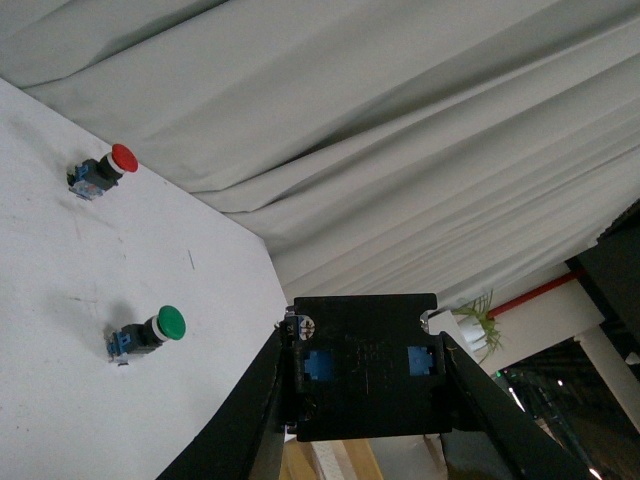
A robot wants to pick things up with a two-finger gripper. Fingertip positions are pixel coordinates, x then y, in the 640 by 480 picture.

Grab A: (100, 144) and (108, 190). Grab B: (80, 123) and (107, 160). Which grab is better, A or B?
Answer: A

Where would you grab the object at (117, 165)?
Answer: [[85, 149], [128, 190]]

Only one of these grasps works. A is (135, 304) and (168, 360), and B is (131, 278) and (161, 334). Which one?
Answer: A

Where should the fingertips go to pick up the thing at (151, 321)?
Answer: [[137, 308], [163, 358]]

